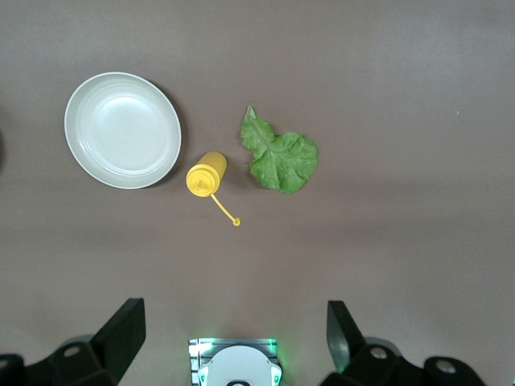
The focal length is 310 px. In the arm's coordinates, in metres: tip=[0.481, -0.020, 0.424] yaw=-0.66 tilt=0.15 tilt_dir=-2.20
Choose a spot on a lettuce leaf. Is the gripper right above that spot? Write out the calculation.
Lettuce leaf: pixel (285, 162)
Going straight down, the gripper lands at: (249, 167)
Gap right in the image ~ 0.064 m
Gap up in the image ~ 0.008 m
Image right, in the arm's axes = (cos(yaw), sin(yaw)) = (cos(-0.66), sin(-0.66)) = (0.790, -0.613)
Image up, in the arm's axes = (-sin(yaw), cos(yaw)) = (0.613, 0.790)
Move = gap right * image right + gap up * image up = 0.064 * (0.790, -0.613) + 0.008 * (0.613, 0.790) = (0.055, -0.033) m
New position = tip + move = (0.481, -0.020) + (0.055, -0.033) = (0.536, -0.053) m
Distance to move = sqrt(0.055**2 + (-0.033)**2) = 0.064 m
Lined up (within 0.02 m)? 0.064 >= 0.02, so no
